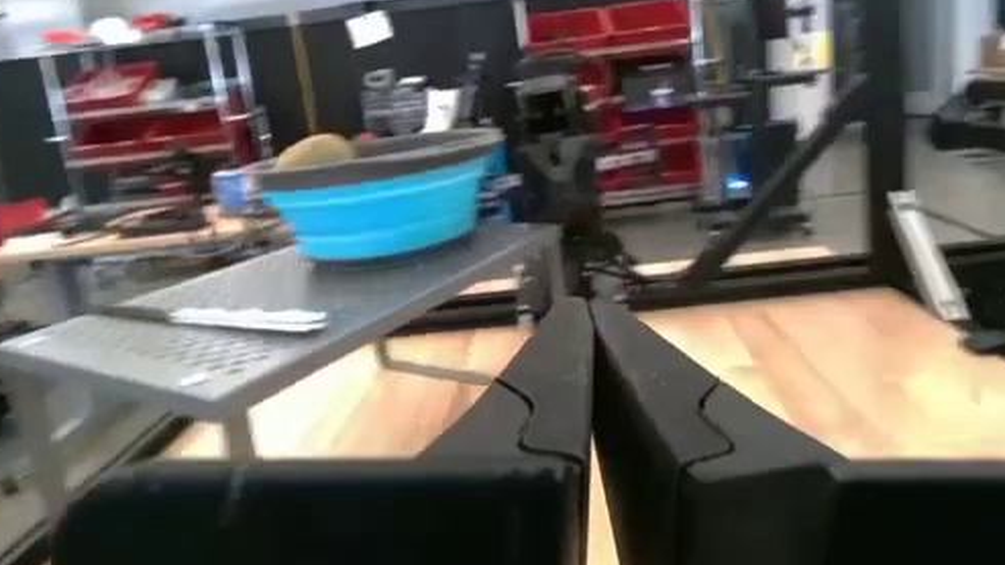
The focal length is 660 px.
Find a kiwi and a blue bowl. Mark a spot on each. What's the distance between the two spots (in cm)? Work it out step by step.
Kiwi: at (331, 143), depth ≈ 51.0 cm
Blue bowl: at (376, 207), depth ≈ 44.8 cm
Difference in the image plane ≈ 7.0 cm
Depth difference = 51.0 - 44.8 = 6.2 cm
Distance = sqrt(difference in the image plane^2 + depth difference^2) = sqrt(7.0^2 + 6.2^2) = 9.4 cm
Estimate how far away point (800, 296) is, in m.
0.738
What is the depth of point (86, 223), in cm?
227.7
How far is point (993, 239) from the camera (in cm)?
76.1
